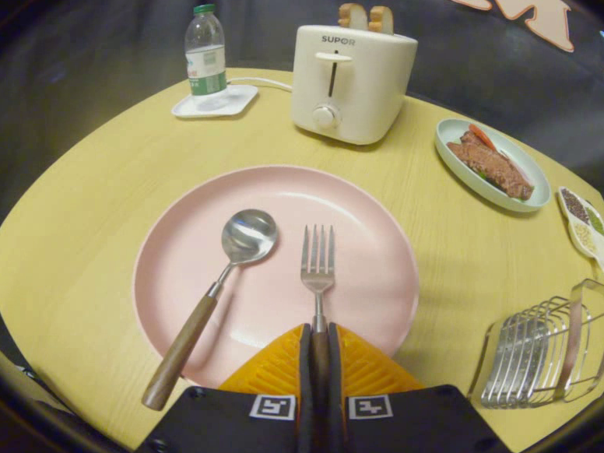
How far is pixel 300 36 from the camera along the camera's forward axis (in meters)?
0.21

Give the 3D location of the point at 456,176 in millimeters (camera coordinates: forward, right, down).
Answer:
(292, 206, -79)

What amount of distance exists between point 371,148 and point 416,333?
0.26m

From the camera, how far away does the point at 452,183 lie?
0.924ft

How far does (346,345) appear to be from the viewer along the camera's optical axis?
11.2 cm

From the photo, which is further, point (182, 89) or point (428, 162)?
point (182, 89)

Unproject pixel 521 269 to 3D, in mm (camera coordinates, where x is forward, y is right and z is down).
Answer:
(202, 242, 56)

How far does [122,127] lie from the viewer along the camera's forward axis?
0.37 meters

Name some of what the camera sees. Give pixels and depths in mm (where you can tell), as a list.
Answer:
- spoon [234, 247]: 198 mm
- pink plate [366, 201]: 216 mm
- fork [317, 256]: 201 mm
- cutlery holder [549, 350]

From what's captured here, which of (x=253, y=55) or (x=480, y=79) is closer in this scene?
(x=480, y=79)

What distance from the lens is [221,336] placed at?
0.534ft

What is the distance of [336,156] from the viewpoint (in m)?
0.30

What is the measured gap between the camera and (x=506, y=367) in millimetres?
114

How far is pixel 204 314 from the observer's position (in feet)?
0.49

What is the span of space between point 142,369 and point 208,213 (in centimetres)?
17.1

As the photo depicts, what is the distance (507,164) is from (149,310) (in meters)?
0.42

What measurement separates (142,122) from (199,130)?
0.532 feet
